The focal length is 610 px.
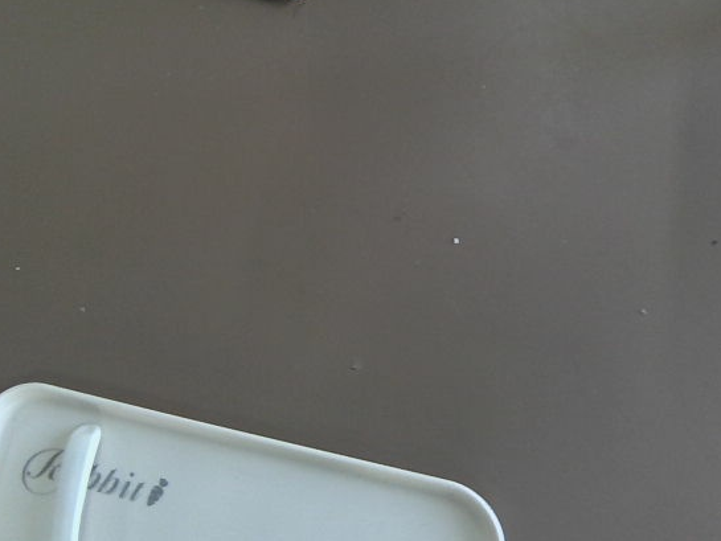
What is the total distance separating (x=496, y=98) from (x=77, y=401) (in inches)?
12.35

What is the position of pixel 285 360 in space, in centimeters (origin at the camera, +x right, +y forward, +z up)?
(-4.5, 36.2, -5.3)

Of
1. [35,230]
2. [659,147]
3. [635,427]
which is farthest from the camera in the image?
[35,230]

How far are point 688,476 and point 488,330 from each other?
0.434 feet

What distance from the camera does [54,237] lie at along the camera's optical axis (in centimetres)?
39.3

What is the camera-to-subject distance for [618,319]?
0.35 meters

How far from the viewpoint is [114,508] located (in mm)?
351

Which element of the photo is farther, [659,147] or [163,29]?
[163,29]

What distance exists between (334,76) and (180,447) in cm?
24.9

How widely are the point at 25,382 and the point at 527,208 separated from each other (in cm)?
32.2

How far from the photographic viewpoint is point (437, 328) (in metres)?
0.36

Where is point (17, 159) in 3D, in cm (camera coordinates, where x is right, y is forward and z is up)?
(-22.6, 40.7, 7.3)

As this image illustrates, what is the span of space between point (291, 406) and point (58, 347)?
15.0cm

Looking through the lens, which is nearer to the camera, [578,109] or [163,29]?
[578,109]

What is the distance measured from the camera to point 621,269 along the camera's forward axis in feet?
1.16

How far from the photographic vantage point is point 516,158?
0.38 meters

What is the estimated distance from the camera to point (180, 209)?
389 millimetres

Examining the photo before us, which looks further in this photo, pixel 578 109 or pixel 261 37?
pixel 261 37

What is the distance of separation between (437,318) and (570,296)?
0.08 m

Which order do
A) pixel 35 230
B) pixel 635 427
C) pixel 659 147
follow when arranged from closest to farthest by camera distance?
pixel 635 427
pixel 659 147
pixel 35 230

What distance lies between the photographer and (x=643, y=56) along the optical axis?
381 millimetres

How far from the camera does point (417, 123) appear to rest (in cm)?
38.6

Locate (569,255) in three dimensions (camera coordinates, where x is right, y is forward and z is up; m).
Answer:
(0.123, 0.359, 0.009)
